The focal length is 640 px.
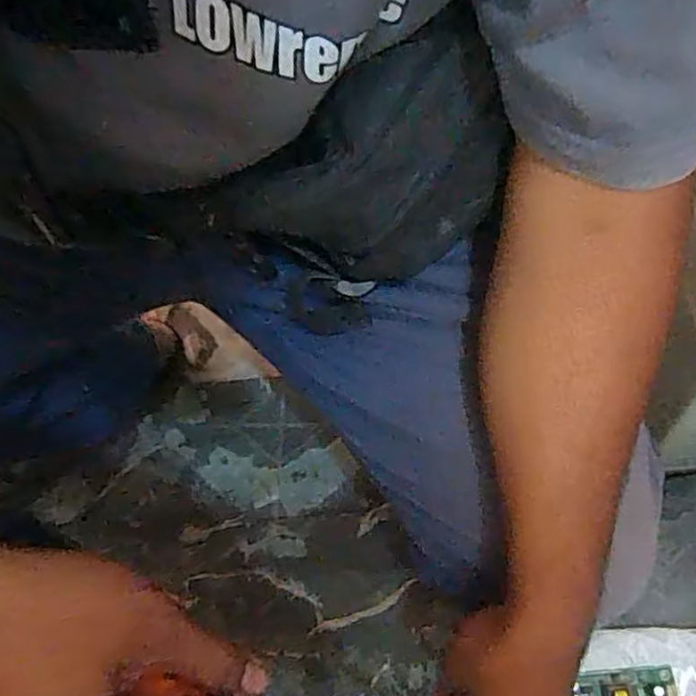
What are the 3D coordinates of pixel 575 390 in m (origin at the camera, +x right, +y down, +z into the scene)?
(0.112, 0.021, 0.302)

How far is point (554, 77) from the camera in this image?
25.1 centimetres

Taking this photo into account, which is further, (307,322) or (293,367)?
(293,367)

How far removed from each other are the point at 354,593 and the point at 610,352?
340 mm

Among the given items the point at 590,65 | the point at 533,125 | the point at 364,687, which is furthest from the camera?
the point at 364,687

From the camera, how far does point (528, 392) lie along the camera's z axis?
316mm

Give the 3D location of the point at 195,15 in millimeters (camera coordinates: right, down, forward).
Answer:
(-56, -123, 269)

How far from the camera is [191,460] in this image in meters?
0.683

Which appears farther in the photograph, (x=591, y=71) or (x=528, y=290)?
(x=528, y=290)

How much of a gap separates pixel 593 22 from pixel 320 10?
0.319ft

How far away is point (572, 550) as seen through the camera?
1.052 feet

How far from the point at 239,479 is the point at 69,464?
0.177 m

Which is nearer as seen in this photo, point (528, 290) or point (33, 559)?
point (33, 559)

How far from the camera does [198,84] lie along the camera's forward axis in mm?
287

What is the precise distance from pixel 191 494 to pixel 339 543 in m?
0.175

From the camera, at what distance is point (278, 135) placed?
11.77 inches

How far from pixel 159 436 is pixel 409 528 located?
36.6cm

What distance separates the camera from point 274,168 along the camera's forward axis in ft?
1.012

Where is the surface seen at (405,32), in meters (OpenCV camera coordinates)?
(0.025, -0.129, 0.282)

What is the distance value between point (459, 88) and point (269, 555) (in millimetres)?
432

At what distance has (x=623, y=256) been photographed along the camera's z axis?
0.935ft

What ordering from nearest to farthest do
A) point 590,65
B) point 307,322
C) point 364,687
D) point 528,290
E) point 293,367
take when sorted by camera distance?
point 590,65 → point 528,290 → point 307,322 → point 293,367 → point 364,687

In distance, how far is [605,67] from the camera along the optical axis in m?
0.242
